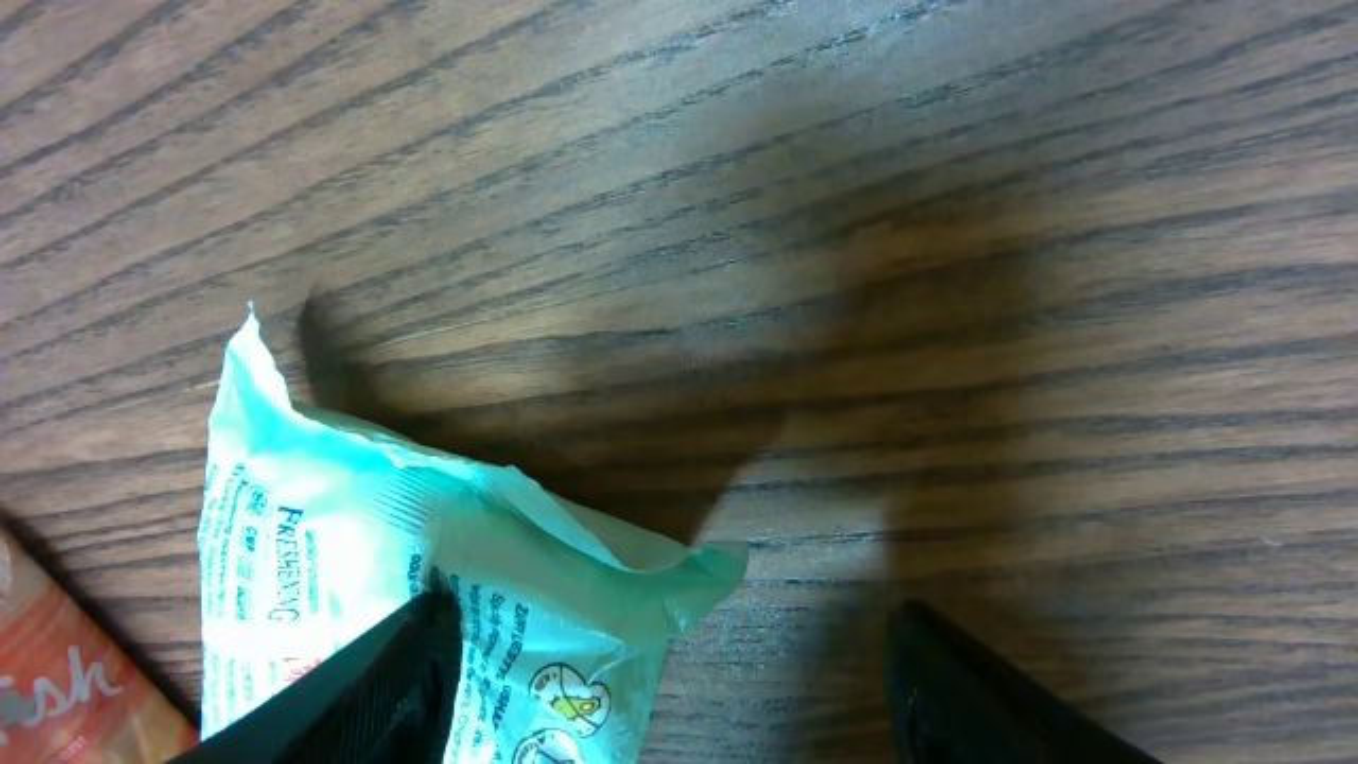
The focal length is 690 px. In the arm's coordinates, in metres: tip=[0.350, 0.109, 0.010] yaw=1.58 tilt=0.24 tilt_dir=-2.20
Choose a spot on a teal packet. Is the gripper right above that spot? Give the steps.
Teal packet: pixel (321, 533)
Going straight down, the gripper lands at: (671, 632)
Gap right in the image ≈ -0.047 m
Gap up in the image ≈ 0.014 m
Image right, in the arm's axes = (cos(yaw), sin(yaw)) = (cos(1.58), sin(1.58)) = (-0.009, 1.000)
Image up, in the arm's axes = (-sin(yaw), cos(yaw)) = (-1.000, -0.009)
Move = gap right · image right + gap up · image up = -0.047 · (-0.009, 1.000) + 0.014 · (-1.000, -0.009) = (-0.014, -0.047) m
Target = tip + move = (0.350, 0.109) + (-0.014, -0.047) = (0.336, 0.062) m
Length of the move = √((-0.014)² + (-0.047)²) = 0.049 m
Lined up (within 0.02 m)? 0.049 ≥ 0.02, so no
